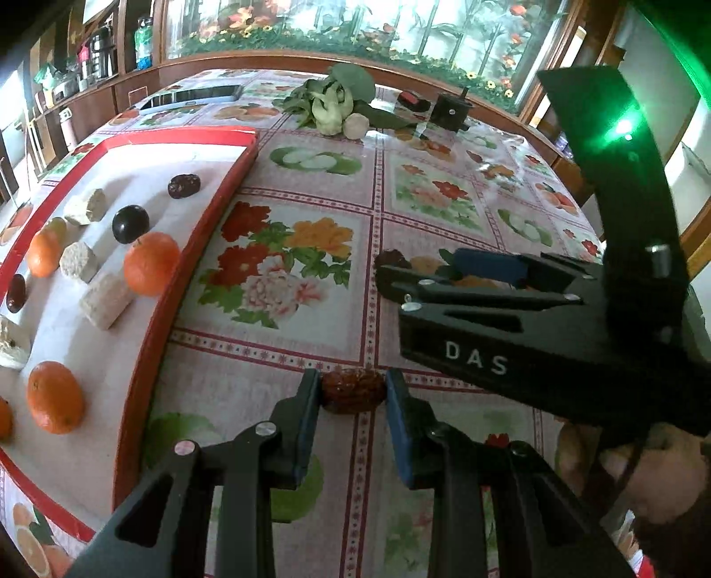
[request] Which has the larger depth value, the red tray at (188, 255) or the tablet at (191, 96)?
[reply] the tablet
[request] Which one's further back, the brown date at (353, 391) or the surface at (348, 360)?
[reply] the surface at (348, 360)
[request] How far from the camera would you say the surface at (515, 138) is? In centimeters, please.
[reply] 44.4 centimetres
